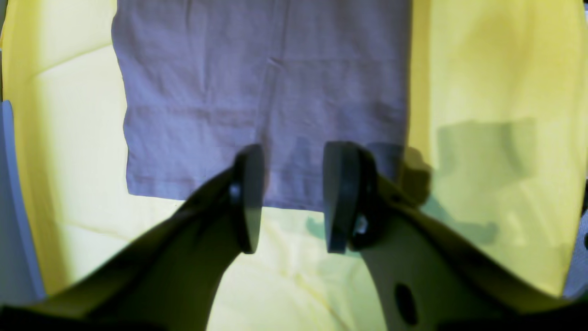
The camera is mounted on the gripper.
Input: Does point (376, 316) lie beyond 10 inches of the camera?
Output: no
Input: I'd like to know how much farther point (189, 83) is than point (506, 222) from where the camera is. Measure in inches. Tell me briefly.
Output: Point (189, 83) is more remote from the camera than point (506, 222) by 3.1 inches.
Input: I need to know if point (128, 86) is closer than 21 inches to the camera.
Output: yes
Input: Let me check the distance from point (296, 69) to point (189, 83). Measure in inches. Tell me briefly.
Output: From point (296, 69) to point (189, 83) it is 4.4 inches.
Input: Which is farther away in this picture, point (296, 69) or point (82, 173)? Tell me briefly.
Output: As for point (296, 69) and point (82, 173), the farther away is point (82, 173).
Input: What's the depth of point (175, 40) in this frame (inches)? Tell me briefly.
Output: From the lens, point (175, 40) is about 9.1 inches away.
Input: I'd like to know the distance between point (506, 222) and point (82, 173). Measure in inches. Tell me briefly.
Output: The estimated distance from point (82, 173) to point (506, 222) is 17.9 inches.
